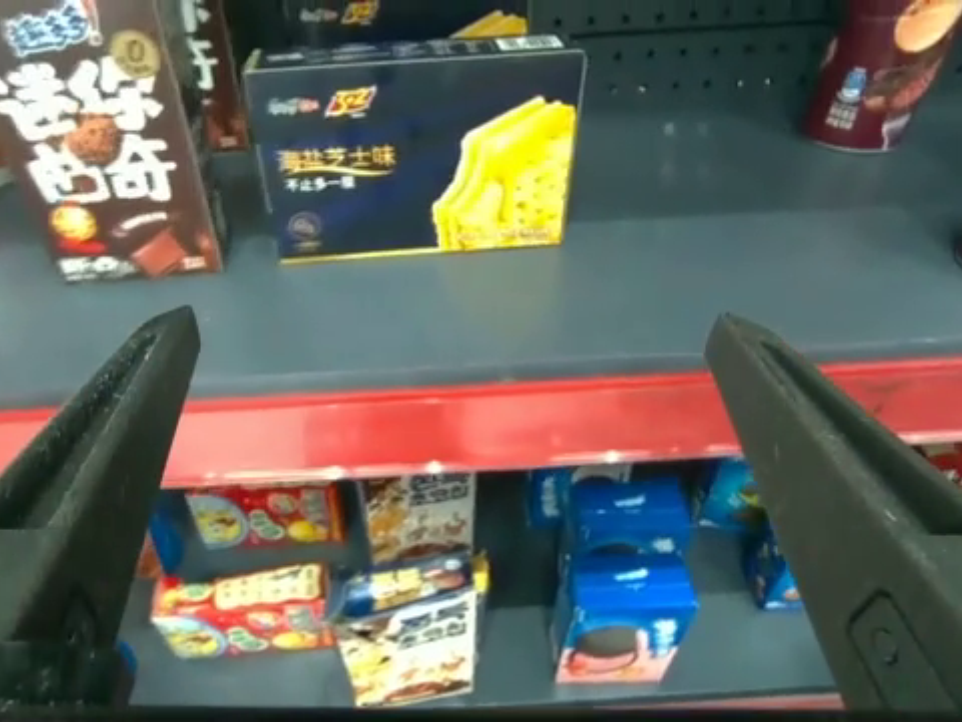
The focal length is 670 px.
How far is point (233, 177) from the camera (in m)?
0.432
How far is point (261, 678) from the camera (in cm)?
58.4
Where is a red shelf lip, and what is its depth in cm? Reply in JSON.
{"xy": [295, 438], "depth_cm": 29.5}
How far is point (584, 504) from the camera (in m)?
0.573
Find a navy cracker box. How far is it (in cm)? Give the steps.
Location: (415, 131)
Edges: (256, 156), (575, 139)
Span in pixels = √((575 − 256)² + (156 − 139)²) = 319 px
Real span ≈ 15.7 cm
Depth = focal length × real span / span in pixels = 670 × 15.7 / 319 = 33.0 cm
